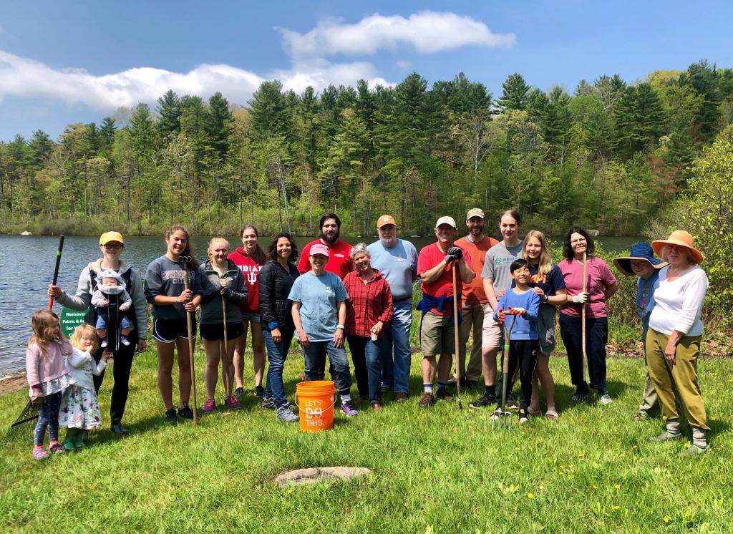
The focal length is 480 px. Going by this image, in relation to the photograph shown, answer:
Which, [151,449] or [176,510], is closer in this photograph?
[176,510]

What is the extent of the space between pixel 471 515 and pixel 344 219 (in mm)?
60027

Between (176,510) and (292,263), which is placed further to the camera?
(292,263)

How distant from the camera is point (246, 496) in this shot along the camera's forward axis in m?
3.82

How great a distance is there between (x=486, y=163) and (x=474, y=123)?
7.33 m

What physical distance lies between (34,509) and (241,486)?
1677mm

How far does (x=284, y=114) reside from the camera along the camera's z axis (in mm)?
71375

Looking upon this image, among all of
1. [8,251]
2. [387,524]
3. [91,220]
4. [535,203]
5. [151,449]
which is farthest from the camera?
[91,220]

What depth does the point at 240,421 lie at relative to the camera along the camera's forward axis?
5711mm

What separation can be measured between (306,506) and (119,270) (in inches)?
139

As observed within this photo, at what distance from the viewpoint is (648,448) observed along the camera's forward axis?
434 cm

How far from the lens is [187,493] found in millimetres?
3889

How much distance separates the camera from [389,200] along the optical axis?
202 ft

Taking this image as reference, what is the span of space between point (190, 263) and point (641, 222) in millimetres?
59567

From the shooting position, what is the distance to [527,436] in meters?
4.77

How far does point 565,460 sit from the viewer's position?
4188 mm

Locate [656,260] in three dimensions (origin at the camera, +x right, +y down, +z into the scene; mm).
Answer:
(3315, -78, 5527)

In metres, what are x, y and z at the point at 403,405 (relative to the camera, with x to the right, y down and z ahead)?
(0.45, 1.71, 5.95)

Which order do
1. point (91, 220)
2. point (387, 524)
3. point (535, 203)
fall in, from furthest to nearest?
point (91, 220) → point (535, 203) → point (387, 524)

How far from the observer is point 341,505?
3621mm

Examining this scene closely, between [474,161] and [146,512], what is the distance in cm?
6014

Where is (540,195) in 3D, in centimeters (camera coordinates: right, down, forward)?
(2008, -821, 5562)

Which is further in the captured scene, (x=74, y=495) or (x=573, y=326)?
(x=573, y=326)
